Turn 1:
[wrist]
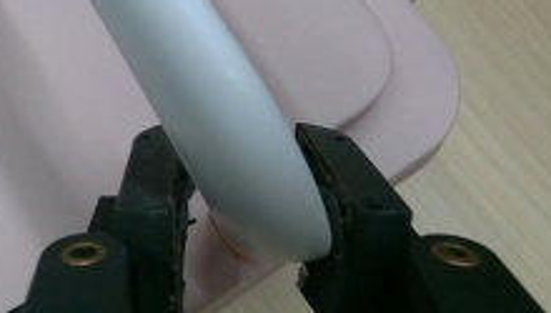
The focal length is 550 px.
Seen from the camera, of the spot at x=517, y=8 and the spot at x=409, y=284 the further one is the spot at x=517, y=8.
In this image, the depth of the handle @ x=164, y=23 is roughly 7 cm.
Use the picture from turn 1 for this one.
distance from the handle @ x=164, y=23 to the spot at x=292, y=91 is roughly 9 cm
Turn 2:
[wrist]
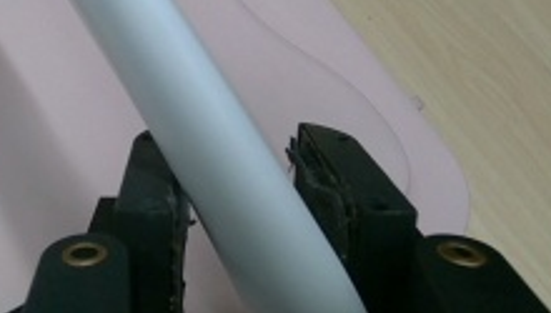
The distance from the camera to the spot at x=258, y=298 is 8 cm.
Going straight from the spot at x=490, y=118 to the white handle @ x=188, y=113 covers 32 cm.
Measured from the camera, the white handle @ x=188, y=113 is 8 cm away.
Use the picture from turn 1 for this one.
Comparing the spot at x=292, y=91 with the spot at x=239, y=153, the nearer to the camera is the spot at x=239, y=153.
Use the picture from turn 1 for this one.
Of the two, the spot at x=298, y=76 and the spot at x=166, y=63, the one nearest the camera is the spot at x=166, y=63.
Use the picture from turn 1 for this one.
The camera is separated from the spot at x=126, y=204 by 8 cm.
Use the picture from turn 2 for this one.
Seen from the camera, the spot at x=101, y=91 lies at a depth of 16 cm.
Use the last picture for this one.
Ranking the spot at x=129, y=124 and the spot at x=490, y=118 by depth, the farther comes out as the spot at x=490, y=118.
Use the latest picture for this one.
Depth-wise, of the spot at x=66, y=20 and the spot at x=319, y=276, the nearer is the spot at x=319, y=276.
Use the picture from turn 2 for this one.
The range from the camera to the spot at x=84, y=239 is 7 cm.
